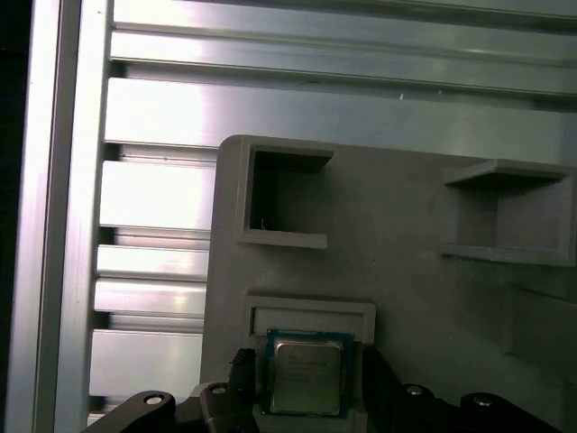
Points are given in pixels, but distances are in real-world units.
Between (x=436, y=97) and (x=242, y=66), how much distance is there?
3.85 inches

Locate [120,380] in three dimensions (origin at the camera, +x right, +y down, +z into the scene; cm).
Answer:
(-8.0, 7.5, 16.7)

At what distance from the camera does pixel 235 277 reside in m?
0.163

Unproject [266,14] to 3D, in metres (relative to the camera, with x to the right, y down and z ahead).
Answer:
(-0.011, -0.101, 0.173)

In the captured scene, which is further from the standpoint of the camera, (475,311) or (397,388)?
(475,311)

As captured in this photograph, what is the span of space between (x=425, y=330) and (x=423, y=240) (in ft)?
0.140

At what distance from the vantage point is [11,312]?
0.546ft

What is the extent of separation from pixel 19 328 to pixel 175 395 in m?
0.079

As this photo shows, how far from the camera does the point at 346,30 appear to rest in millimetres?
175

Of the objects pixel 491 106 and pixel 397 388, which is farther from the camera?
pixel 491 106

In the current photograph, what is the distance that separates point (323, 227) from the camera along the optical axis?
16.6 centimetres

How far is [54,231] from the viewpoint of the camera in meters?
0.167

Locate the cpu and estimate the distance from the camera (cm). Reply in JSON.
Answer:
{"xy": [306, 377], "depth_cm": 15.1}

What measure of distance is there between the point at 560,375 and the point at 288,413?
0.110m

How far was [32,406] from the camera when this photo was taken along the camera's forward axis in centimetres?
16.4

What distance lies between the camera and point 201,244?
17.1 centimetres

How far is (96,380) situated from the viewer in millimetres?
166

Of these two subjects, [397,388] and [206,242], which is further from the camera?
[206,242]
